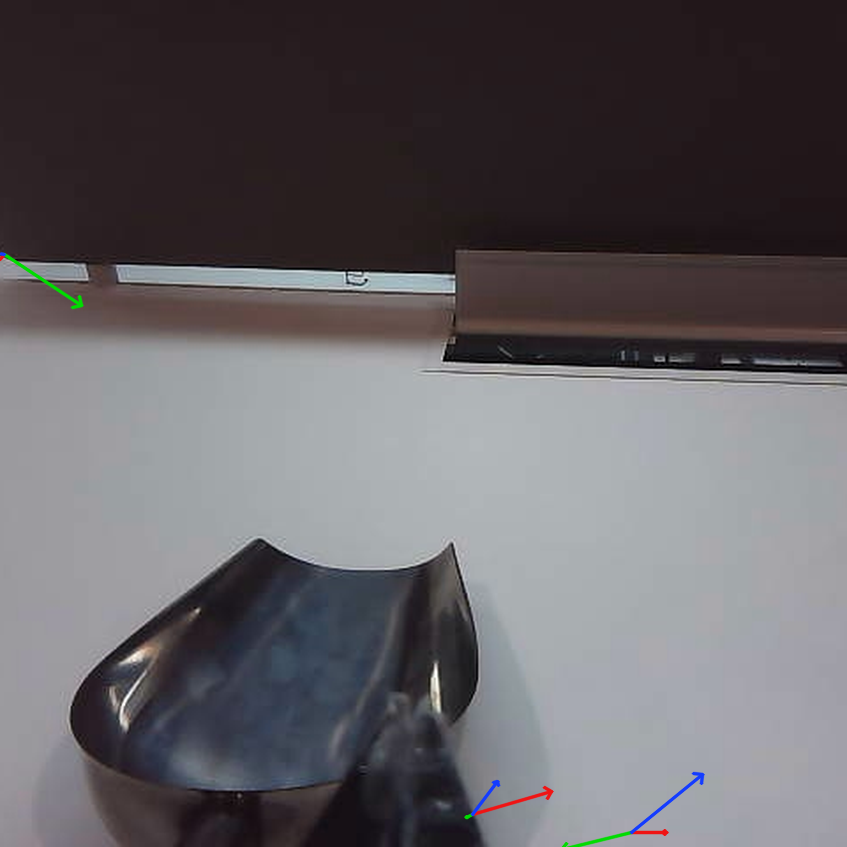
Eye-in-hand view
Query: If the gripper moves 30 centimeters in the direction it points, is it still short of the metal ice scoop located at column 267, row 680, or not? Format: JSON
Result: {"value": false}
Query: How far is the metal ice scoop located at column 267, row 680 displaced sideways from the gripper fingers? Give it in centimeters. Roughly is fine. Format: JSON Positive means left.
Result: {"left_cm": 7}
